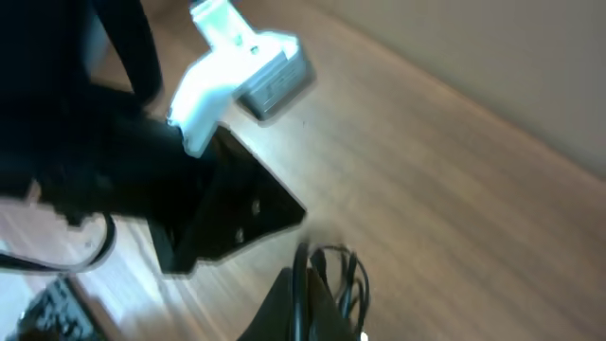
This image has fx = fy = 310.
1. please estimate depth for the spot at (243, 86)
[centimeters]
14.5 centimeters.
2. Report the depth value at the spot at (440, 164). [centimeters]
54.3 centimeters.
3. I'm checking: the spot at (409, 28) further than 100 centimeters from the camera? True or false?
False.
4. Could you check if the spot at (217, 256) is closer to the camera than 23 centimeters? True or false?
True.
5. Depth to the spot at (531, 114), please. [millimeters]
529 millimeters.
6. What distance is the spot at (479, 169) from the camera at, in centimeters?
53.4 centimeters.
